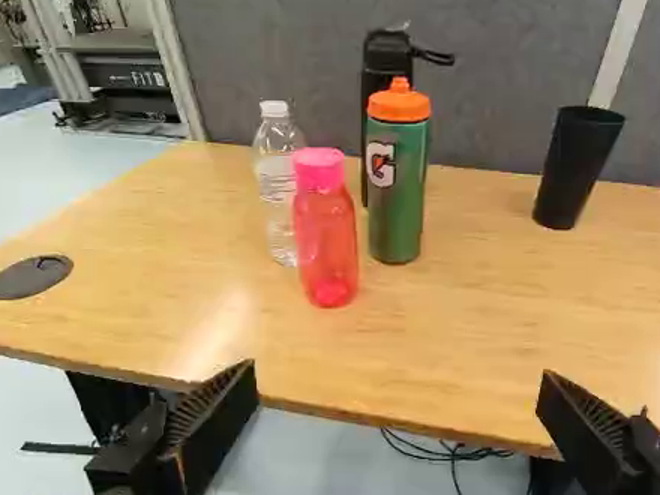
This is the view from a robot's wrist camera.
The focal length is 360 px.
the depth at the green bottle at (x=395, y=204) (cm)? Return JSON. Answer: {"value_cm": 43.7}
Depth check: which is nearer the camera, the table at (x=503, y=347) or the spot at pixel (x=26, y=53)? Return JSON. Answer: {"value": "table at (x=503, y=347)"}
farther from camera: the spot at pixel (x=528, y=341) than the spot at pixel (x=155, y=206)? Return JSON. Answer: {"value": false}
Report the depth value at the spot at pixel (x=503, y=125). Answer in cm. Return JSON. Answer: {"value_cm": 71.1}
